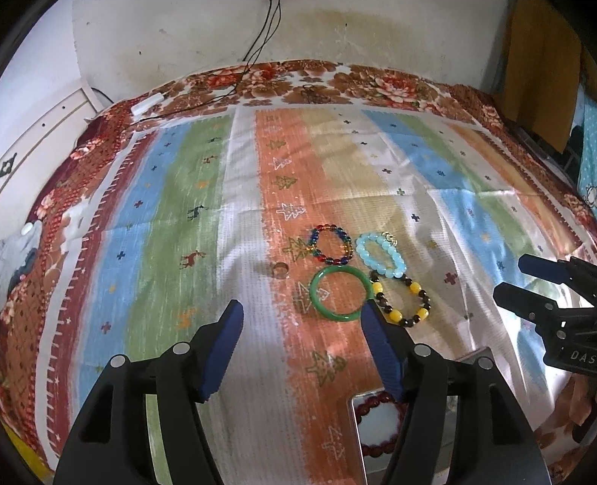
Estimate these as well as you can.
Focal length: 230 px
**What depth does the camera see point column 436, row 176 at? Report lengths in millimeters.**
Approx. 403mm.

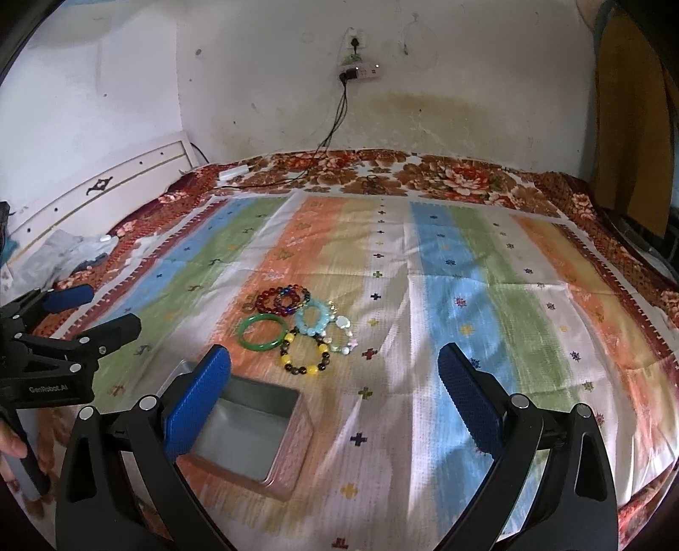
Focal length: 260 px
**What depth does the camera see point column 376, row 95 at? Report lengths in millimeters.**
Approx. 875mm.

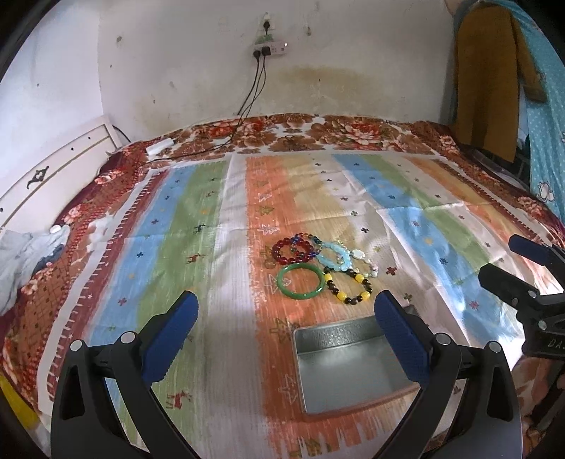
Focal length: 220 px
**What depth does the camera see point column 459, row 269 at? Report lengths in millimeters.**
Approx. 323mm.

